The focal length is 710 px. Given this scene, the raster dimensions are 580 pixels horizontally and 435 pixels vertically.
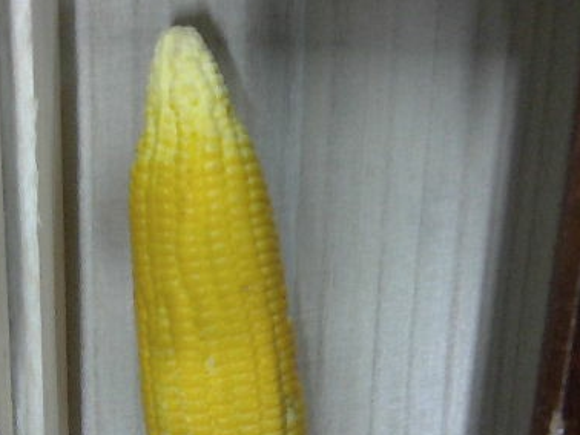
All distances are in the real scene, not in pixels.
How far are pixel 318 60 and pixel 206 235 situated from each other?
73 mm

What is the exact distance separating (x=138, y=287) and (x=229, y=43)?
0.083 metres

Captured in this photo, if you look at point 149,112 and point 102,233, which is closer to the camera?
point 149,112

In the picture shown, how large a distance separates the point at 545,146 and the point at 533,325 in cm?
6.5

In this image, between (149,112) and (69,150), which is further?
(69,150)

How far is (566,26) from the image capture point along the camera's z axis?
24.1 cm

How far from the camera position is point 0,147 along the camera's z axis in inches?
7.03

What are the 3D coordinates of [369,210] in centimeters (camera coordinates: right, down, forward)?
(2.7, -0.2, 24.5)

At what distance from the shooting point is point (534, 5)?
0.779ft

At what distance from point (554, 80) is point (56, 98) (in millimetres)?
164

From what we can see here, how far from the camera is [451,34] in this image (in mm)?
236

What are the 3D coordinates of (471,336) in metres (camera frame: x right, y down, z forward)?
(0.065, 0.043, 0.259)

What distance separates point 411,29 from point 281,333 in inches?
4.20

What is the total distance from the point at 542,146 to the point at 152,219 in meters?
0.137

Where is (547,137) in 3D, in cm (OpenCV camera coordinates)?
(8.8, -2.8, 24.8)

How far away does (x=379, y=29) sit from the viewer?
232 mm

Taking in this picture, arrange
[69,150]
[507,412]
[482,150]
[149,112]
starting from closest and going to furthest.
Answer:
[149,112] < [69,150] < [482,150] < [507,412]

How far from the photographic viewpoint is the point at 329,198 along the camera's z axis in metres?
0.242

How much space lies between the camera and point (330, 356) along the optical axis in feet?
0.834

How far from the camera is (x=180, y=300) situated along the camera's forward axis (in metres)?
0.198

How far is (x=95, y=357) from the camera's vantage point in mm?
241

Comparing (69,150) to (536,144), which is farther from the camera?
(536,144)

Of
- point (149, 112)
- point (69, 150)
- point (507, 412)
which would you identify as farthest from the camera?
point (507, 412)
